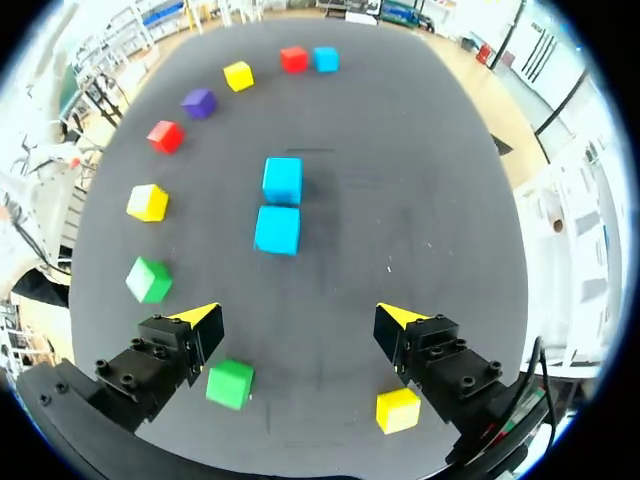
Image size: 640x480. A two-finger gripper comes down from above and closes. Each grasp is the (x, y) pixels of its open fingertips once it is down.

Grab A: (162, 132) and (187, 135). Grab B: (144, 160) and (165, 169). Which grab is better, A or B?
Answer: A

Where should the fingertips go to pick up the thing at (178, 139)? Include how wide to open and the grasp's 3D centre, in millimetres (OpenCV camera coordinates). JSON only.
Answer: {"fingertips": [[161, 164], [177, 121]], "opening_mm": 72, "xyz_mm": [-172, -116, 208]}

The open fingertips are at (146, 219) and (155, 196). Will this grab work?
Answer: No

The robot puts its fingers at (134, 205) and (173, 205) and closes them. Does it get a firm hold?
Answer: Yes

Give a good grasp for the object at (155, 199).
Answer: [[142, 235], [160, 181]]

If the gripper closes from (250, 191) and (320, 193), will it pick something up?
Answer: Yes

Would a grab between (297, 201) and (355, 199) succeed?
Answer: No

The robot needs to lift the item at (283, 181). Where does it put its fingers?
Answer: [[257, 186], [314, 187]]

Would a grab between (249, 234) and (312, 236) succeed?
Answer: Yes

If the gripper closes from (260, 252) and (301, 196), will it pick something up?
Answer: No

